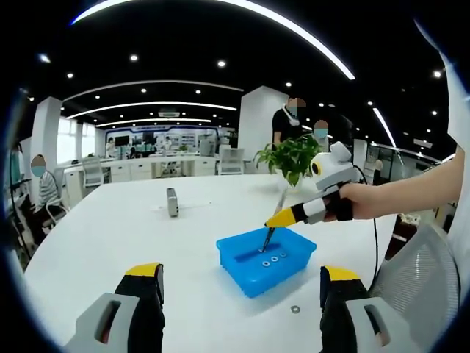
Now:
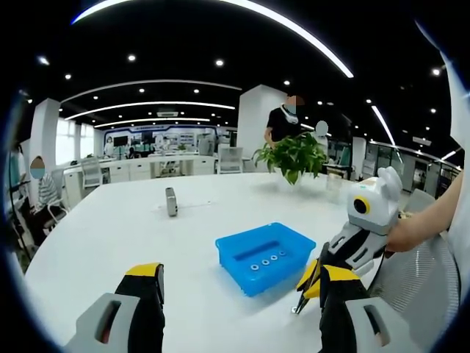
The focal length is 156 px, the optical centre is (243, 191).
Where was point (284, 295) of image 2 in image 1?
[285, 296]
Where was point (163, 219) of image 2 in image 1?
[164, 219]
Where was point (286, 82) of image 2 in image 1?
[288, 84]
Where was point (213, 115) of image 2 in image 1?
[214, 116]
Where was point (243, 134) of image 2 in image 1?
[244, 135]
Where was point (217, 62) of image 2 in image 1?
[219, 63]
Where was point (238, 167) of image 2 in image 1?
[239, 168]
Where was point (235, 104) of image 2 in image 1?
[236, 105]
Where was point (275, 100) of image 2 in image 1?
[277, 101]
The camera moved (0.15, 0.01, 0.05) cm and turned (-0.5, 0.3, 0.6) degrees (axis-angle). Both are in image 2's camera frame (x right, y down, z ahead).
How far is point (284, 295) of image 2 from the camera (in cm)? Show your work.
Match in image 1: (285, 296)
Lens distortion: too large to triangulate
Estimated depth ≈ 21.1 cm
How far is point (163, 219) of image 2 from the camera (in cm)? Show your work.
Match in image 1: (164, 219)
Lens distortion: too large to triangulate
Estimated depth ≈ 43.7 cm
